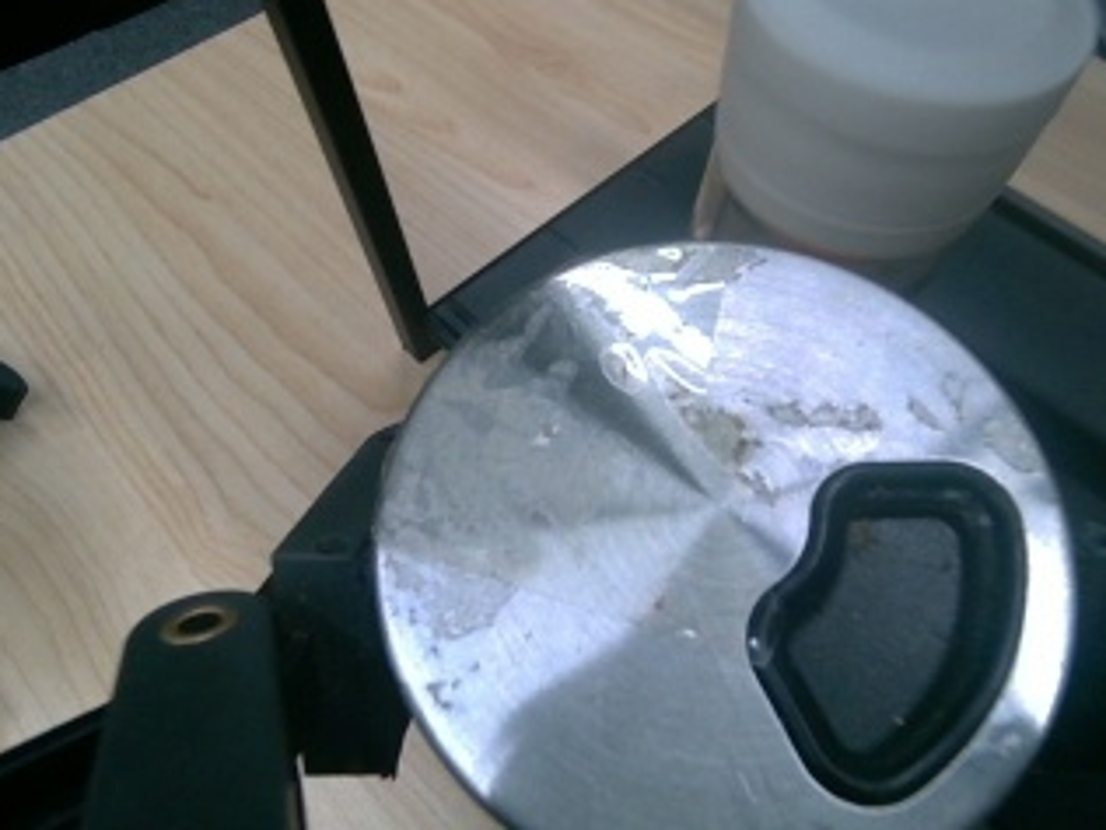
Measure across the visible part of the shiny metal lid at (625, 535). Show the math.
Real size ≈ 6.3 cm
Endpoints: (376, 535), (1065, 535)
Size in the image = 1065 - 376 = 689 px
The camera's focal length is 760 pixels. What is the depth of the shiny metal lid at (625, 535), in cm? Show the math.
Depth = focal length * real size / size in the image = 760 * 6.3 / 689 = 6.9 cm
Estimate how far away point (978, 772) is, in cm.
6.2
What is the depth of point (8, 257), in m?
0.280
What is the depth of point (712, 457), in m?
0.071
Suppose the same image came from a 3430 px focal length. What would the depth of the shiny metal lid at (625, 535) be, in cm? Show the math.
Depth = focal length * real size / size in the image = 3430 * 6.3 / 689 = 31.4 cm
